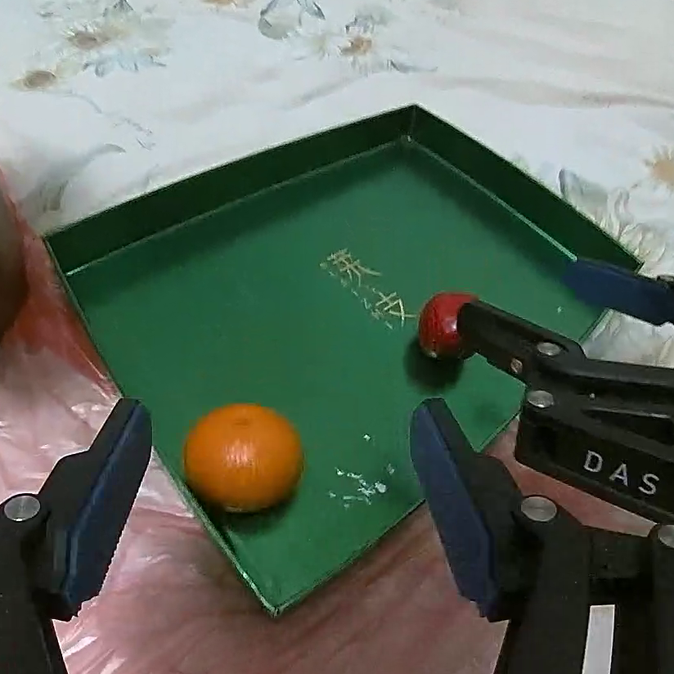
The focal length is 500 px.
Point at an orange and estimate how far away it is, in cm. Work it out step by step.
Position in the image: (244, 459)
Endpoints: (183, 458), (303, 458)
Size in the image = 303 − 183 = 120 px
Actual size ≈ 4.4 cm
Depth = focal length × actual size ÷ size in the image = 500 × 4.4 ÷ 120 = 18.3 cm
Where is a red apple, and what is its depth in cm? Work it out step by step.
Position in the image: (439, 337)
Endpoints: (441, 358), (449, 292)
Size in the image = √((449 − 441)² + (358 − 292)²) = 66 px
Actual size ≈ 3.2 cm
Depth = focal length × actual size ÷ size in the image = 500 × 3.2 ÷ 66 = 24.2 cm
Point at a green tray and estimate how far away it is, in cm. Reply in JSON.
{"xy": [276, 277], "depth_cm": 28.1}
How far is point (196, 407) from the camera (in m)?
0.223
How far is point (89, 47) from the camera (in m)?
0.465
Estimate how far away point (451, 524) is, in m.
0.081
